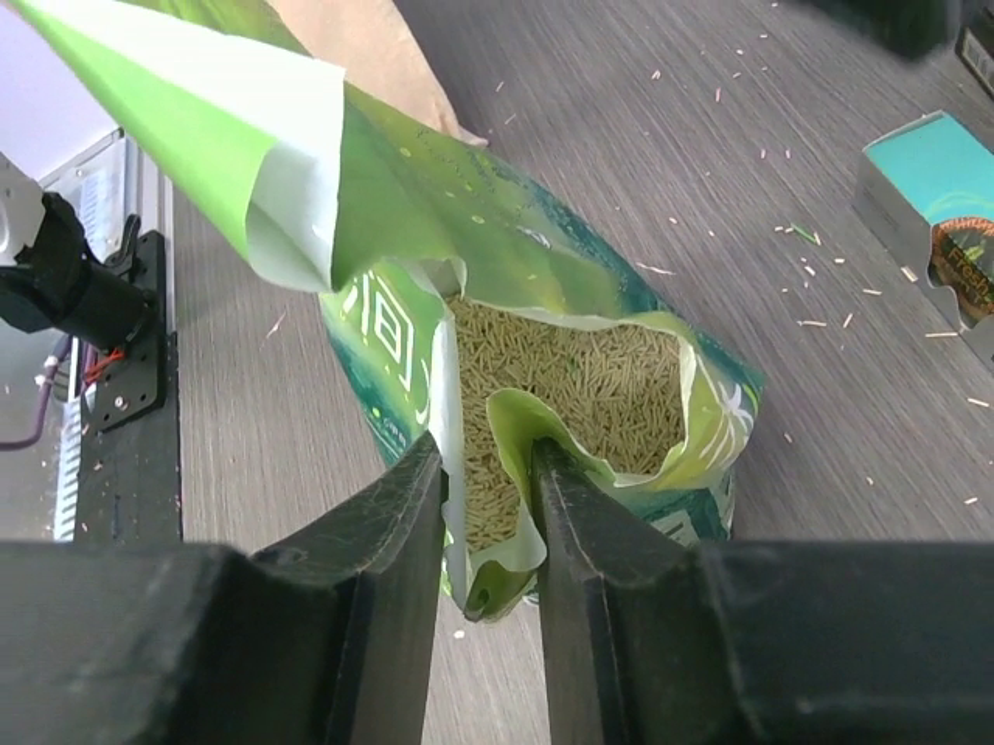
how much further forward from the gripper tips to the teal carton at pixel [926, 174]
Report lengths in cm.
The teal carton at pixel [926, 174]: 17.2 cm.

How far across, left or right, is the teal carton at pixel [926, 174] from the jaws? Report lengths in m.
About 0.203 m right, I think.

